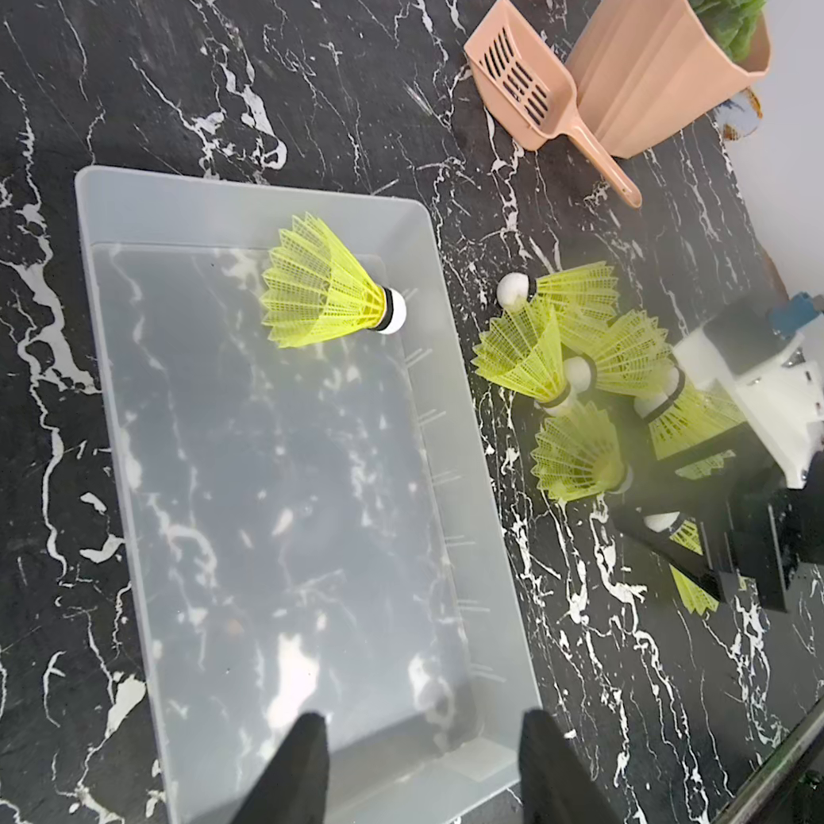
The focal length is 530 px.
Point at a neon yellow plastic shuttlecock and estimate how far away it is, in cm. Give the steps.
Pixel: (320, 298)
Opposite edges: (278, 344), (357, 260)
Apparent size = sqrt((357 - 278)**2 + (344 - 260)**2) = 115 px
Physical size ~ 5.9 cm
Depth = focal length * physical size / apparent size = 530 * 5.9 / 115 = 27.2 cm
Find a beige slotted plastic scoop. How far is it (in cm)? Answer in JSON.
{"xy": [532, 109], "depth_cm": 45.8}
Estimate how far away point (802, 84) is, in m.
0.603
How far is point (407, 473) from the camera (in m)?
0.322
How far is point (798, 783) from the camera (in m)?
0.440
